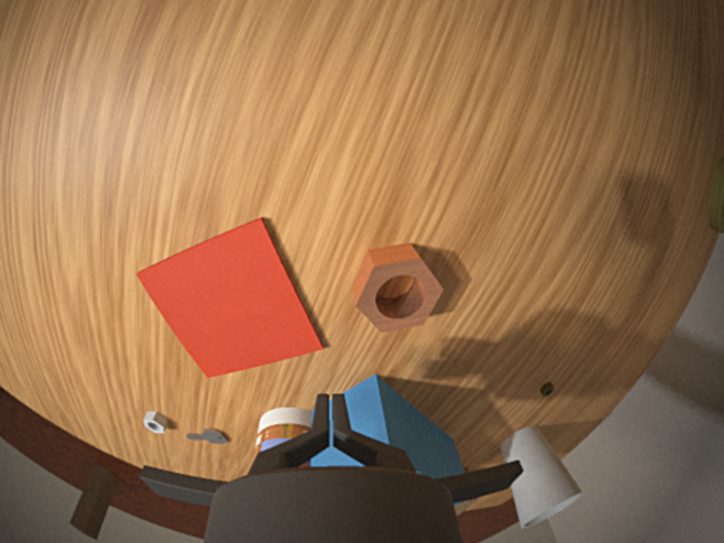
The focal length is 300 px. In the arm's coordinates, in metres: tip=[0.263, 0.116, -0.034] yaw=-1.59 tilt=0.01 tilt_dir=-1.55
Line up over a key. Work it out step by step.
Key: at (210, 436)
Where the gripper would land: (328, 324)
Gap right in the picture ≈ -0.105 m
Gap up in the picture ≈ -0.121 m
Picture right, in the arm's axes = (cos(yaw), sin(yaw)) = (cos(-1.59), sin(-1.59)) = (-0.019, -1.000)
Picture up, in the arm's axes = (-sin(yaw), cos(yaw)) = (1.000, -0.019)
Move = gap right · picture right + gap up · picture up = -0.105 · (-0.019, -1.000) + (-0.121) · (1.000, -0.019) = (-0.119, 0.107) m
Target = tip + move = (0.263, 0.116) + (-0.119, 0.107) = (0.144, 0.223) m
Length of the move = √((-0.119)² + 0.107²) = 0.160 m
Lined up before moving (within 0.02 m)? 0.160 ≥ 0.02, so no
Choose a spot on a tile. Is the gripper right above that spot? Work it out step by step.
Tile: at (233, 302)
Where the gripper would land: (328, 324)
Gap right in the picture ≈ -0.052 m
Gap up in the picture ≈ 0.019 m
Picture right, in the arm's axes = (cos(yaw), sin(yaw)) = (cos(-1.59), sin(-1.59)) = (-0.019, -1.000)
Picture up, in the arm's axes = (-sin(yaw), cos(yaw)) = (1.000, -0.019)
Move = gap right · picture right + gap up · picture up = -0.052 · (-0.019, -1.000) + 0.019 · (1.000, -0.019) = (0.020, 0.052) m
Target = tip + move = (0.263, 0.116) + (0.020, 0.052) = (0.283, 0.168) m
Length of the move = √(0.020² + 0.052²) = 0.056 m
Lined up (within 0.02 m)? 0.056 ≥ 0.02, so no
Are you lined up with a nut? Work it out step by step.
Nut: at (404, 304)
Where the gripper would land: (328, 324)
Gap right in the picture ≈ 0.041 m
Gap up in the picture ≈ 0.019 m
Picture right, in the arm's axes = (cos(yaw), sin(yaw)) = (cos(-1.59), sin(-1.59)) = (-0.019, -1.000)
Picture up, in the arm's axes = (-sin(yaw), cos(yaw)) = (1.000, -0.019)
Move = gap right · picture right + gap up · picture up = 0.041 · (-0.019, -1.000) + 0.019 · (1.000, -0.019) = (0.018, -0.041) m
Target = tip + move = (0.263, 0.116) + (0.018, -0.041) = (0.281, 0.075) m
Length of the move = √(0.018² + (-0.041)²) = 0.045 m
Lined up (within 0.02 m)? 0.045 ≥ 0.02, so no
